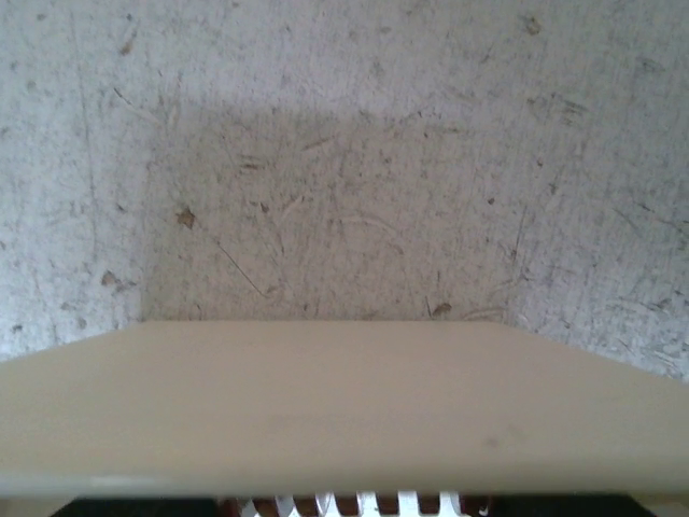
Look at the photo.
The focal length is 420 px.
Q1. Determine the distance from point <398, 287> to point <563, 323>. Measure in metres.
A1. Estimated: 0.042 m.

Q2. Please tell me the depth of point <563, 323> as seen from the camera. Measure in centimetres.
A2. Point <563, 323> sits about 10.1 cm away.

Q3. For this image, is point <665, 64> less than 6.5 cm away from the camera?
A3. No

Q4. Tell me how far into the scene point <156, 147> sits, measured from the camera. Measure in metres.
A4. The camera is 0.095 m from point <156, 147>.

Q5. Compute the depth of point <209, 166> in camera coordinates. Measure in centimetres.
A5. Depth: 9.5 cm.

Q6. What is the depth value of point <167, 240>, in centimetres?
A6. Roughly 9.6 cm.

